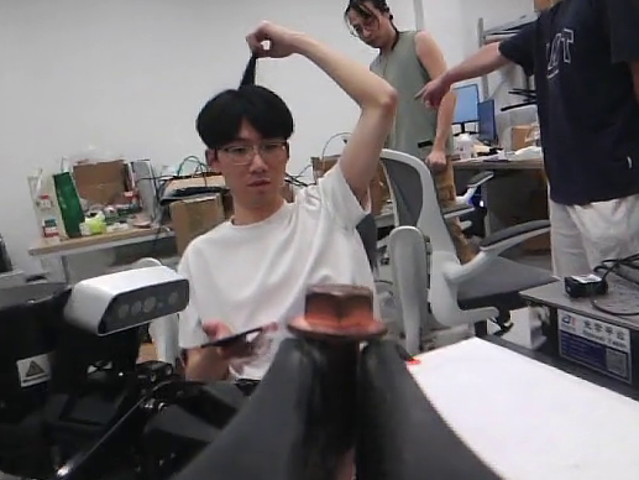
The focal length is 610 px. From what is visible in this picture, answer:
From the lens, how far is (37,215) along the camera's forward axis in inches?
103.03

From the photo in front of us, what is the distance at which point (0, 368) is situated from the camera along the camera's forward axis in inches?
12.05

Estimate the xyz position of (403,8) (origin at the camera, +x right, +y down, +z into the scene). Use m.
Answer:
(0.626, -1.726, 4.465)

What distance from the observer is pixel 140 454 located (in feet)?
0.96

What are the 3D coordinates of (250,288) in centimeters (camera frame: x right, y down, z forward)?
(-12.3, 8.7, 108.1)

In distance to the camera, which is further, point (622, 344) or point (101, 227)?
point (101, 227)

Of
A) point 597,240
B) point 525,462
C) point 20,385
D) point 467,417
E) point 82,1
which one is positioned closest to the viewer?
point 20,385

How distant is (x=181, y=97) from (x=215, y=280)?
9.428 feet

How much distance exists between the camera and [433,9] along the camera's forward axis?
181.61 inches

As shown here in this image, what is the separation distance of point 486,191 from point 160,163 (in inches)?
79.80

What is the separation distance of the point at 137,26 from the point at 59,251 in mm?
1687

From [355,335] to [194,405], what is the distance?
0.24 meters

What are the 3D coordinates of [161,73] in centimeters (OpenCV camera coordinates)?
(-95.8, -100.8, 369.0)

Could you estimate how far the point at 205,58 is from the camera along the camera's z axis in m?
3.79

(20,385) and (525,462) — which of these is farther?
(525,462)

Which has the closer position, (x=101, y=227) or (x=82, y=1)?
(x=101, y=227)

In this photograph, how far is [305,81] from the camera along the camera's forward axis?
405.1cm

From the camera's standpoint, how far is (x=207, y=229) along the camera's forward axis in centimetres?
214.9

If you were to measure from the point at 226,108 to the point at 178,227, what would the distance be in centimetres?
110.9

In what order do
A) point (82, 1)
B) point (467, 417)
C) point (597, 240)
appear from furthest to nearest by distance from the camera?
point (82, 1) → point (597, 240) → point (467, 417)

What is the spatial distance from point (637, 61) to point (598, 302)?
886mm

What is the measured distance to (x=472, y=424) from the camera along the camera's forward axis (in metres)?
0.64

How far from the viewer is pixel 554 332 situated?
830 millimetres
